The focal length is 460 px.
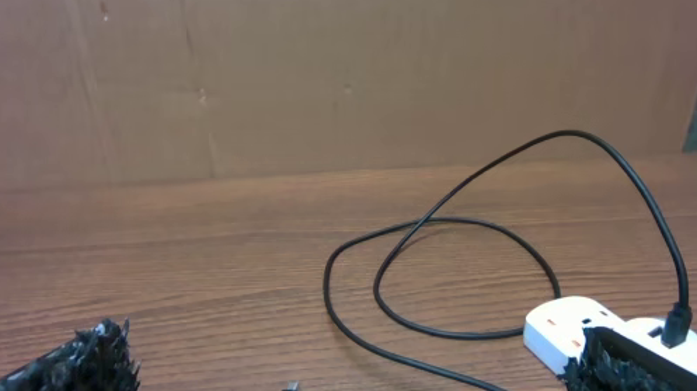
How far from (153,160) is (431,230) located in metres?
0.41

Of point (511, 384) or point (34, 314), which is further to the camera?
point (34, 314)

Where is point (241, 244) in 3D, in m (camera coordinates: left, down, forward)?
(0.113, 0.052, 0.492)

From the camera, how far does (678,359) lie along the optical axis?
0.25 meters

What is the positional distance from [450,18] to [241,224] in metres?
0.36

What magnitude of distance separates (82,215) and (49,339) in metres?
0.24

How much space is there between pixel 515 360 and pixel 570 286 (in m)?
0.11

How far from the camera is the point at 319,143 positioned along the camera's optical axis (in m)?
0.64

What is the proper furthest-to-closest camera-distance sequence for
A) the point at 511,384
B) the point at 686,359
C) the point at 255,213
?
the point at 255,213 → the point at 511,384 → the point at 686,359

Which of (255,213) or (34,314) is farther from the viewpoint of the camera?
(255,213)

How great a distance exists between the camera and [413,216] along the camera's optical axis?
52.1 cm

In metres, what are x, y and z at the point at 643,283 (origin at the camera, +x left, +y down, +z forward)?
(-0.259, 0.078, 0.392)

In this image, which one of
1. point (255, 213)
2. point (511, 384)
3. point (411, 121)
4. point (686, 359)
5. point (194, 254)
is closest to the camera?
point (686, 359)

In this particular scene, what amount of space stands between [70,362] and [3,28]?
672mm

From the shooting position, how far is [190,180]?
25.72 inches

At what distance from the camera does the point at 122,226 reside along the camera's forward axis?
54.5 centimetres

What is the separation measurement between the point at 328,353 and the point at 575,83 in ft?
1.62

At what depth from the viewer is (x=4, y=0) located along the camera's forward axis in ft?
1.83

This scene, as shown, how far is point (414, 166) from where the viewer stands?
0.65 m

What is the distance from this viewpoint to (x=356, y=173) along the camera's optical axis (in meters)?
0.64

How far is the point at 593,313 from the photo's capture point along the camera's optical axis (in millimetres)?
328

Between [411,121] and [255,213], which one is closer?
[255,213]

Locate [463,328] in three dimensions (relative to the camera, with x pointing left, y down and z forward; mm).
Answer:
(-91, 105, 360)
